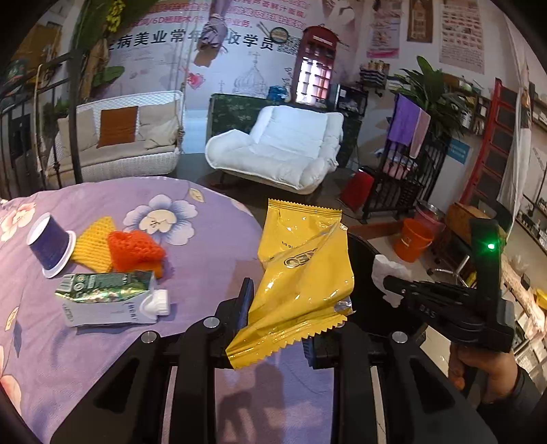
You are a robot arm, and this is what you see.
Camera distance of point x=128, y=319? 15.8 centimeters
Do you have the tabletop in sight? Yep
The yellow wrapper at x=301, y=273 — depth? 8.9 centimeters
